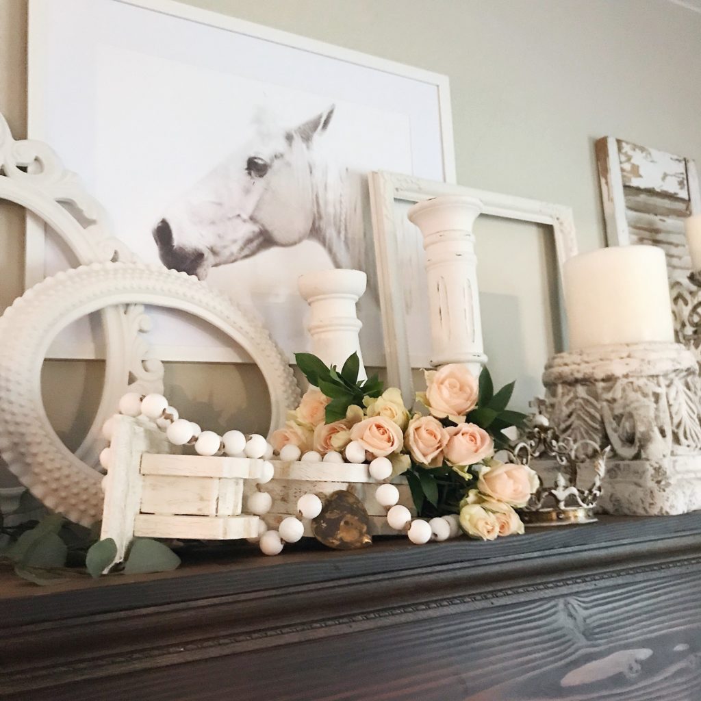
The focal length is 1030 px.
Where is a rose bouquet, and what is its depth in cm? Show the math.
Location: (417, 439)
Endpoints: (303, 398), (537, 486)
Apparent size = √((537 - 303)² + (486 - 398)²) = 250 px
True size ≈ 29.6 cm
Depth = focal length × true size / apparent size = 1030 × 29.6 / 250 = 122.0 cm
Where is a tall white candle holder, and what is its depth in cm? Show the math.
Location: (451, 278)
Endpoints: (444, 197), (460, 361)
Apparent size = √((460 - 444)² + (361 - 197)²) = 165 px
True size ≈ 22.9 cm
Depth = focal length × true size / apparent size = 1030 × 22.9 / 165 = 143.0 cm
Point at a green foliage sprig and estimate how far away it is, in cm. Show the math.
Location: (339, 383)
Endpoints: (294, 359), (376, 397)
Apparent size = √((376 - 294)² + (397 - 359)²) = 90 px
True size ≈ 11.1 cm
Depth = focal length × true size / apparent size = 1030 × 11.1 / 90 = 127.0 cm
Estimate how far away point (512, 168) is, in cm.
179.6
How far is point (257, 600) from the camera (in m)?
1.016
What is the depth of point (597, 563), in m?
1.227
